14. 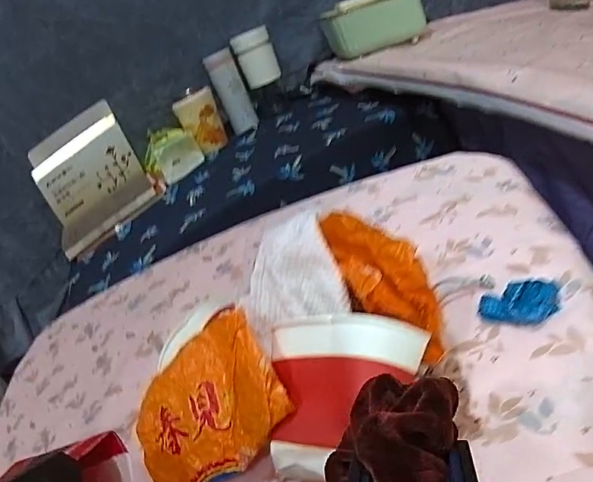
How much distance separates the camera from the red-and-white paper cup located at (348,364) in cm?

Roughly 22.5 cm

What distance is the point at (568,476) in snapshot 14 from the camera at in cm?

Roughly 17.9 cm

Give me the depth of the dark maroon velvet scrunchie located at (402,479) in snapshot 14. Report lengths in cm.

Roughly 9.3 cm

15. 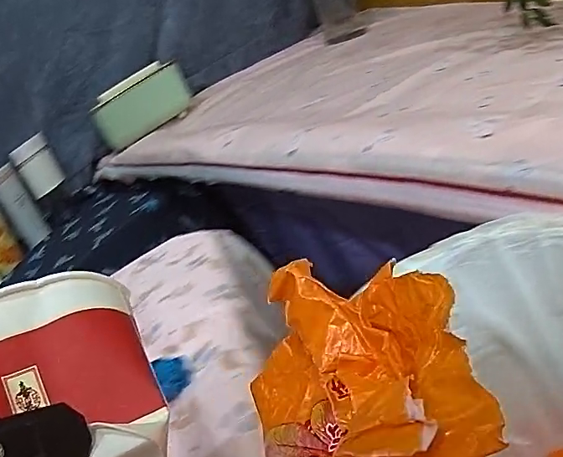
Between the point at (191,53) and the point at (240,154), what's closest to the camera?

The point at (240,154)

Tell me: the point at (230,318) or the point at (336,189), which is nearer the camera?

The point at (230,318)

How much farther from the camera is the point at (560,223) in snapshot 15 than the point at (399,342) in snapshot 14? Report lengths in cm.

5.3 cm

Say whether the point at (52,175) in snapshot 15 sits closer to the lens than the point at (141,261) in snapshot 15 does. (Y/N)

N

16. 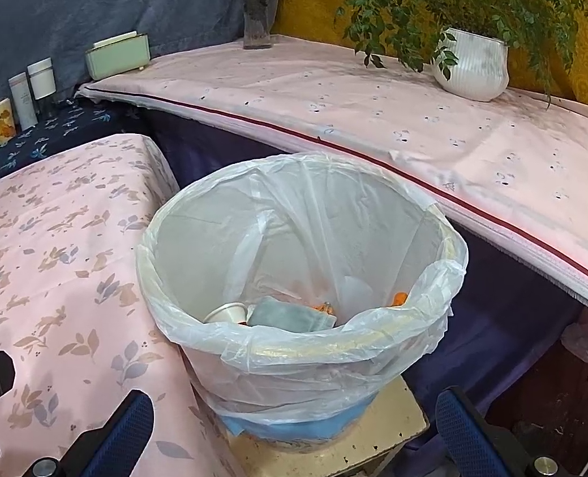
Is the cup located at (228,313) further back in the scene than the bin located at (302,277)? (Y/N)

N

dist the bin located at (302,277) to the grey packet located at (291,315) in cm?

Roughly 6.6 cm

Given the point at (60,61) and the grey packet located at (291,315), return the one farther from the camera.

The point at (60,61)

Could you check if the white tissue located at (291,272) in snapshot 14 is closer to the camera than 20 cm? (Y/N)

N

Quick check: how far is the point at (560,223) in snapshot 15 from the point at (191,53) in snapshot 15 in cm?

Roughly 106.2 cm

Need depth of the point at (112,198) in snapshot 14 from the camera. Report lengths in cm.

Roughly 92.8 cm

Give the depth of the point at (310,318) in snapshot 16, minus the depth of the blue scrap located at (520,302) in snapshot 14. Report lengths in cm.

12.5 cm

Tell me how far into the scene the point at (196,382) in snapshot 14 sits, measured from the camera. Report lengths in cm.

Roughly 28.3 cm

